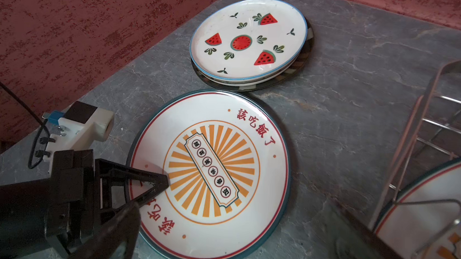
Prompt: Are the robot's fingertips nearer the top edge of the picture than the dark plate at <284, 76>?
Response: No.

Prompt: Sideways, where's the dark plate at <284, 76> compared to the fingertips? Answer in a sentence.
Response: With respect to the gripper tips, the lateral displacement of the dark plate at <284, 76> is 8.9 cm to the right.

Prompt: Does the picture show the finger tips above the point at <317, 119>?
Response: No.

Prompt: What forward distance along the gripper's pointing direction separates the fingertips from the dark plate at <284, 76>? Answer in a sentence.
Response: Looking down the gripper's axis, the fingertips are behind the dark plate at <284, 76> by 21.9 cm.

